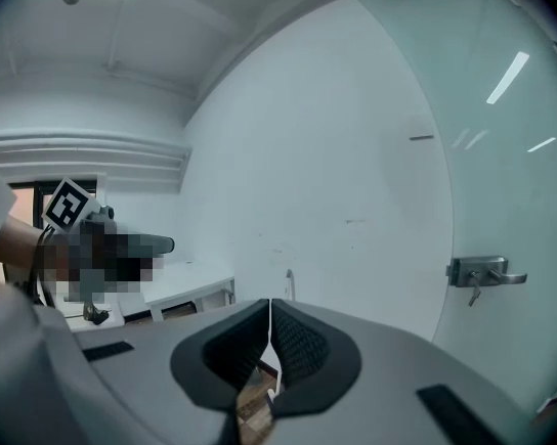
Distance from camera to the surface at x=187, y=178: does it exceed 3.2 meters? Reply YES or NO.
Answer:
NO
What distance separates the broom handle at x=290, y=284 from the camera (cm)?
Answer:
76.2 centimeters
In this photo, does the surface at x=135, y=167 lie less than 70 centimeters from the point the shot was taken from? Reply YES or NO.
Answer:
NO
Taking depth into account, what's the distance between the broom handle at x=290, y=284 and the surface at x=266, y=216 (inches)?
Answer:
15.2 inches
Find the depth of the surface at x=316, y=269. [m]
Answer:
0.673 meters
